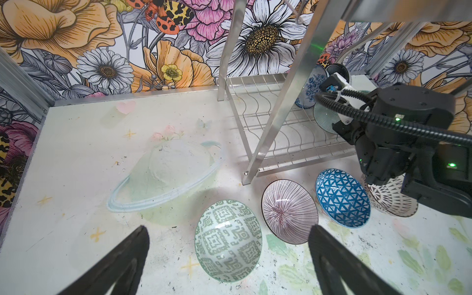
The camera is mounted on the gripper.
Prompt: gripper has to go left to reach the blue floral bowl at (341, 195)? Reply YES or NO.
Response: NO

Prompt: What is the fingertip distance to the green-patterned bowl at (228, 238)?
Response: approx. 27.0 centimetres

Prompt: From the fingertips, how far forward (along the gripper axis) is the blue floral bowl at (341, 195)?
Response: approx. 23.1 centimetres

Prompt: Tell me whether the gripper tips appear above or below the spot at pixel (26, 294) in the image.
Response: above

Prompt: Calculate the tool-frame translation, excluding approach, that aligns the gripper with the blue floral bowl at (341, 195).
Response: right: 26.7 centimetres, down: 19.1 centimetres

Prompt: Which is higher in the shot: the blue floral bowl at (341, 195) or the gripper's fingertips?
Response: the blue floral bowl at (341, 195)

